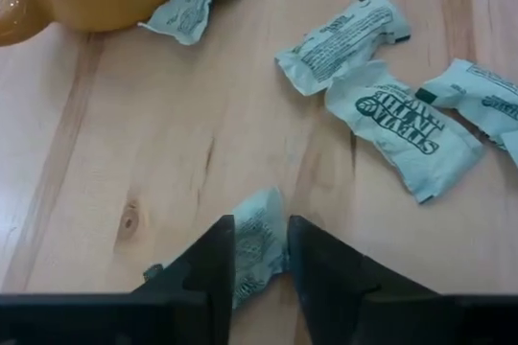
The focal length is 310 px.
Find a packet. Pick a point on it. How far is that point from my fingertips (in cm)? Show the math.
Where the fingertips would meet: pixel (263, 229), depth: about 11.0 cm
Packet: pixel (427, 145), depth: about 10.7 cm
Ahead = object depth - fingertip depth = 10.7 - 11.0 = -0.3 cm
Right of the fingertips: about 5.7 cm
Down from the fingertips: about -2.9 cm
Distance = sqrt(ahead^2 + right^2 + down^2) = sqrt((-0.3)^2 + 5.7^2 + (-2.9)^2) = 6.4 cm
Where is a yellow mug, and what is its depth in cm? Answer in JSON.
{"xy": [17, 19], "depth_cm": 13.7}
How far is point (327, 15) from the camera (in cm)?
13.7
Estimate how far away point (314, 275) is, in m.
0.080
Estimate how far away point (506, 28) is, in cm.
12.2
